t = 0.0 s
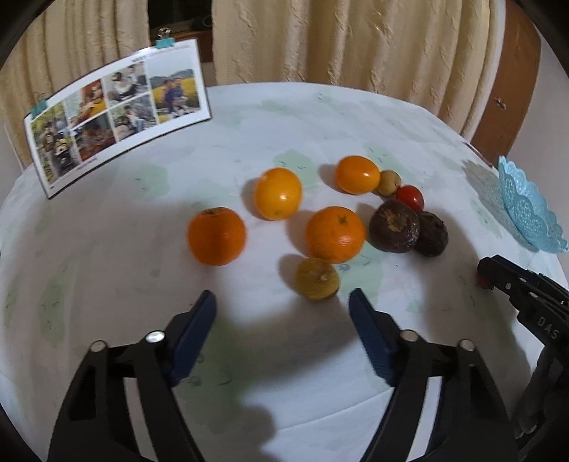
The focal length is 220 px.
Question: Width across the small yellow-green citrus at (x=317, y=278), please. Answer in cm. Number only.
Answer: 2.8

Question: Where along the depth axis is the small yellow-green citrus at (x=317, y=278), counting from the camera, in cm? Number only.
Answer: 11.9

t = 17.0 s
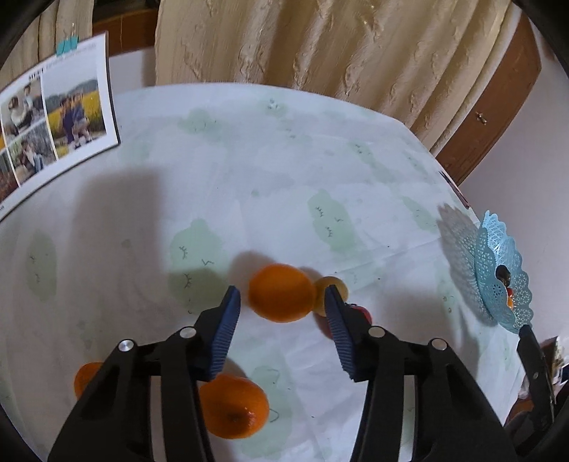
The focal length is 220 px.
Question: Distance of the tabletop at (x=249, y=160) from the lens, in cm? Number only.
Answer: 21.6

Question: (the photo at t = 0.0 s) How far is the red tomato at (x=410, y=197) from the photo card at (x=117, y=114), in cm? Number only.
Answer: 36.9

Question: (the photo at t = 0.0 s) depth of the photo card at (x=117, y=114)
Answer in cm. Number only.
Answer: 20.4

